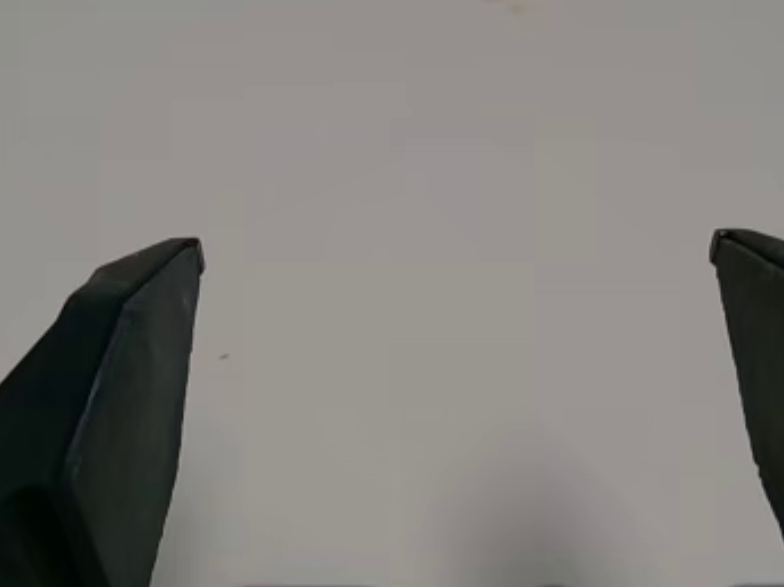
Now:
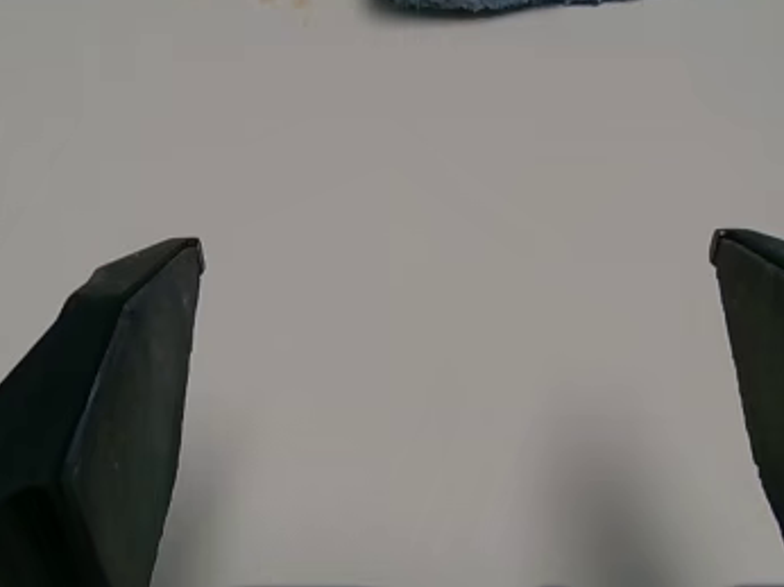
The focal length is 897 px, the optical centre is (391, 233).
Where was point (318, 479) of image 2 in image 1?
[482, 431]
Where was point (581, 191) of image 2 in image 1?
hidden
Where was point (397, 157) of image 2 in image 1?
[587, 176]
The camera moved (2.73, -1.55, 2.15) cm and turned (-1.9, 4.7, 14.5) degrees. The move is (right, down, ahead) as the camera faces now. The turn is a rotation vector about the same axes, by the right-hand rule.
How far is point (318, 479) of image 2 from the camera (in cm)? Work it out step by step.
Match in image 1: (482, 431)
Lens distortion: small
With the camera's turn undone = (482, 431) rotated by (1.9, -4.7, -14.5) degrees = (451, 380)
Shift in x = 451 - 318 = 133 px
Pixels from centre = 451 - 391 = 60 px
Depth = (focal length × move right - pixels from centre × move ahead) / shift = (897 × 2.73 - 60 × 2.15) / 133 = (2448.81 - 129) / 133 = 2319.81 / 133 = 17.4 cm
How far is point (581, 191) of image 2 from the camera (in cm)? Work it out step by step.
Match in image 1: hidden, so can't triangulate
Depth ≈ 22.8 cm
